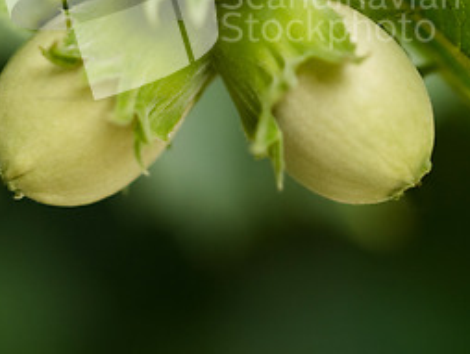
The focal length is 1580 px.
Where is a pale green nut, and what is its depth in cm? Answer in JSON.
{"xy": [358, 121], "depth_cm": 13.9}
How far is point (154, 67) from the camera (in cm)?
14.1
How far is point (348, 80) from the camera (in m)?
0.141
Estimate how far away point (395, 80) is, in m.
0.141
